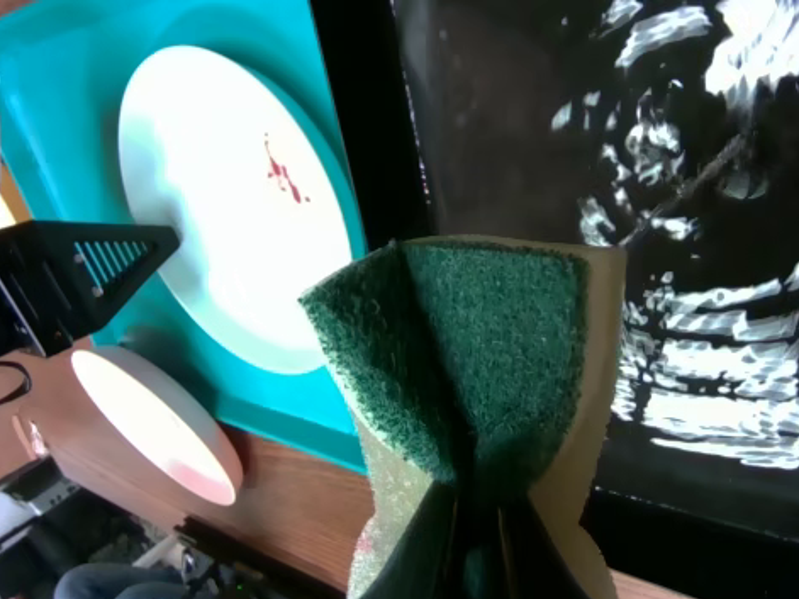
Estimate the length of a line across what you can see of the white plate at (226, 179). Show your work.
Physical size ≈ 19.9 cm
Edge pixels: (166, 50), (307, 371)
Size in the image = √((307 - 166)² + (371 - 50)²) = 351 px
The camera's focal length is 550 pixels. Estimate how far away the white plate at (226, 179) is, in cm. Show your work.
Distance = focal length · physical size / size in the image = 550 · 19.9 / 351 = 31.2 cm
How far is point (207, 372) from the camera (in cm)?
45.4
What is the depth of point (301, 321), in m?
0.348
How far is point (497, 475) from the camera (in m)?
0.087
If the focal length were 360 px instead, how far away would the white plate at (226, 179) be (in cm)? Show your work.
Distance = focal length · physical size / size in the image = 360 · 19.9 / 351 = 20.4 cm
